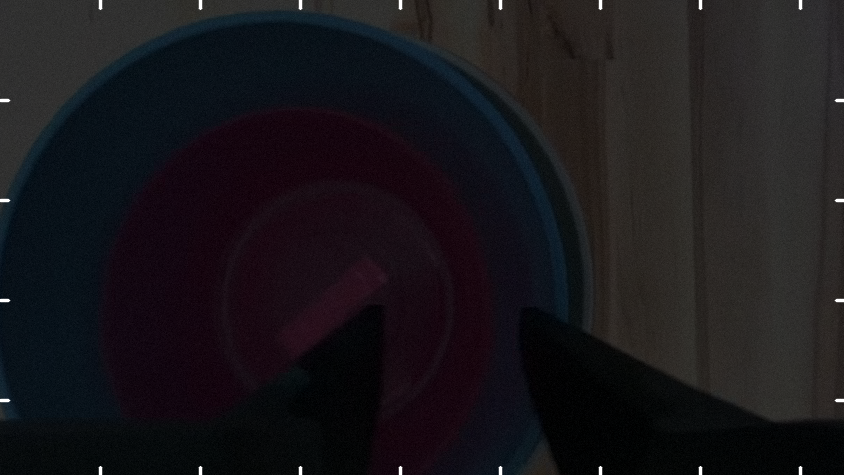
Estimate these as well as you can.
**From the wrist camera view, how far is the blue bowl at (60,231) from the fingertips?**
Approximately 115 mm

